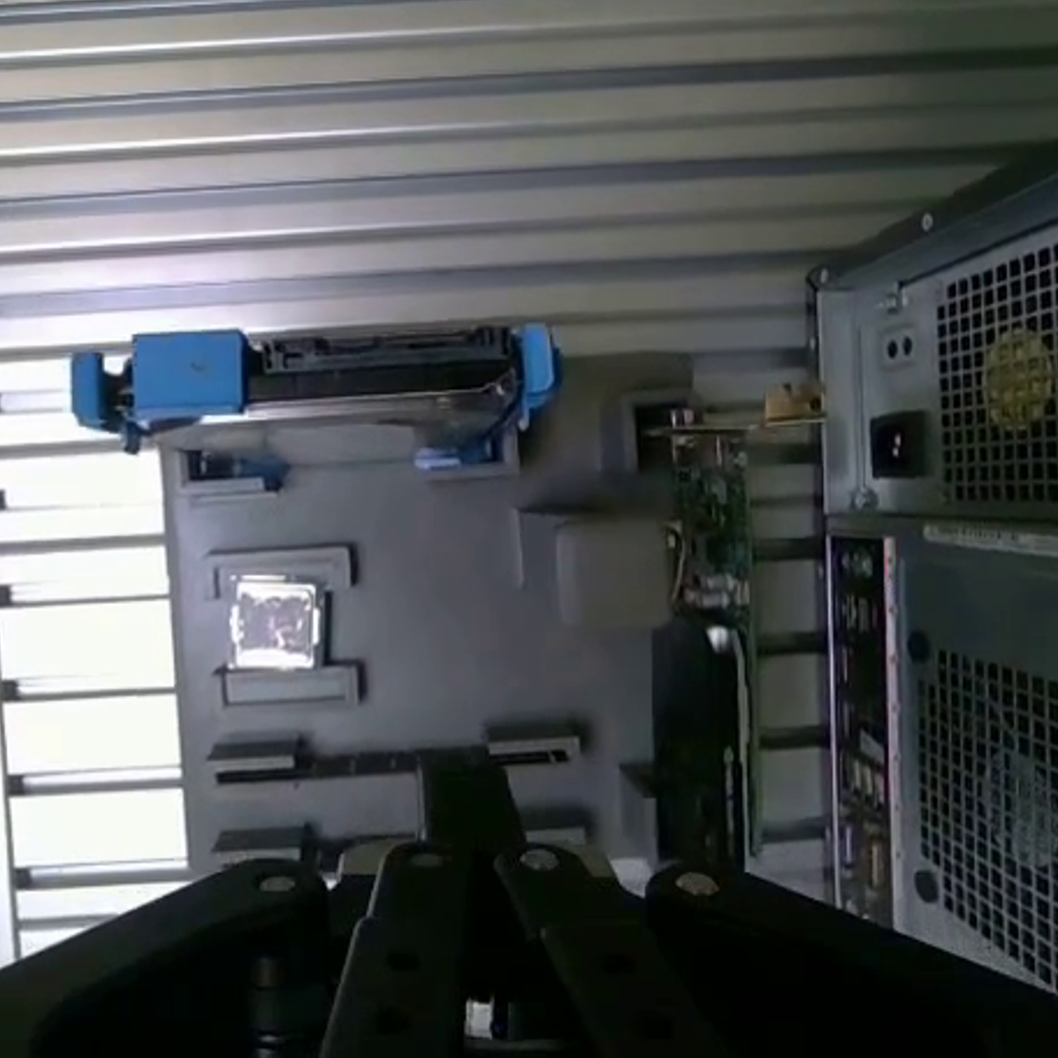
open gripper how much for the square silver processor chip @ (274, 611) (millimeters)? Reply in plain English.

The width of the square silver processor chip @ (274, 611) is 35 mm.

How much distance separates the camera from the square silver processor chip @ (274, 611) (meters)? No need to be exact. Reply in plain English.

The camera sees the square silver processor chip @ (274, 611) at a depth of 0.36 m.

